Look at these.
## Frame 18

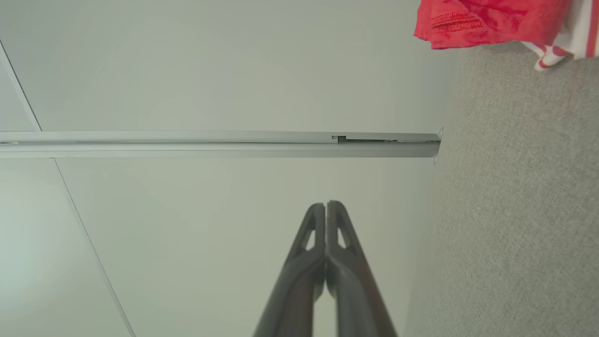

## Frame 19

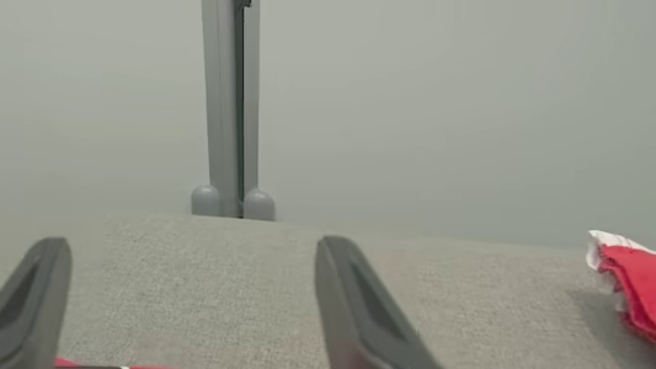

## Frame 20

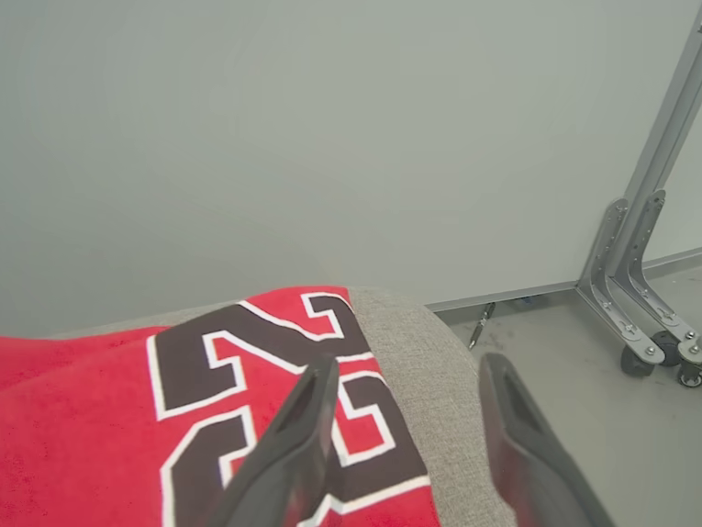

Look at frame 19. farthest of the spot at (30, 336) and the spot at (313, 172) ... spot at (313, 172)
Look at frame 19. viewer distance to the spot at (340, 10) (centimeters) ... 68
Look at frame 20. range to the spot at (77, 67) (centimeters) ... 41
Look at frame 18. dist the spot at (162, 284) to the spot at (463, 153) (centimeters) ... 101
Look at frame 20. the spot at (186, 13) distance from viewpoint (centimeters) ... 41
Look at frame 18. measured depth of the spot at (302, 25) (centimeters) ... 63
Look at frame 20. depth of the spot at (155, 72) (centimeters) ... 42
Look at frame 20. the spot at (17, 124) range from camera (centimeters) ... 42
